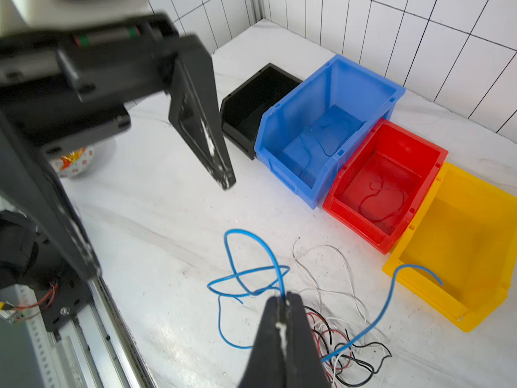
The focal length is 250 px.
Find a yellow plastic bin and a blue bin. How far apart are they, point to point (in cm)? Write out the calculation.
Yellow plastic bin: at (462, 237), depth ~ 39.9 cm
Blue bin: at (316, 126), depth ~ 54.4 cm
Difference across the image ~ 29.1 cm
Depth difference = 54.4 - 39.9 = 14.5 cm
Straight-line distance = sqrt(difference across the image**2 + depth difference**2) = sqrt(29.1**2 + 14.5**2) = 32.5 cm
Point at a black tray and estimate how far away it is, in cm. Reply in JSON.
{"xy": [265, 88], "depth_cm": 57.3}
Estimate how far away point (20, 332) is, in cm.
39.9
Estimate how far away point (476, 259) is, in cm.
37.9
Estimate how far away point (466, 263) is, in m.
0.379
